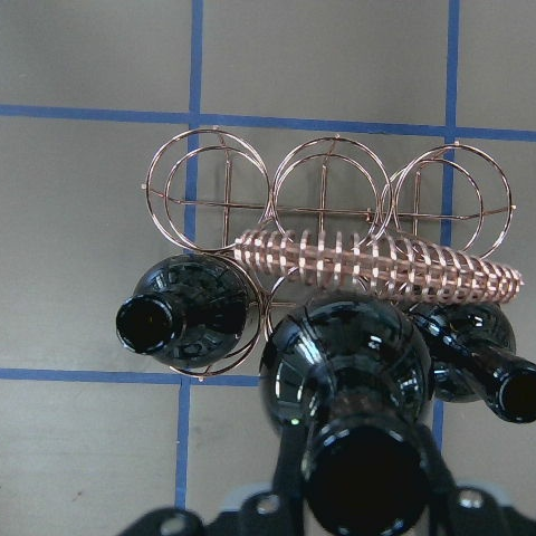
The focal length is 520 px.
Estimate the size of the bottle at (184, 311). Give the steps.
Actual size ≈ 7.3 cm
Edge pixels: (164, 364), (207, 254)
Size in the image = sqrt((207 - 164)^2 + (364 - 254)^2) = 118 px
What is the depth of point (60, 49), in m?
0.46
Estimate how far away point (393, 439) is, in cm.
12.3
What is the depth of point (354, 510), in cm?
11.9
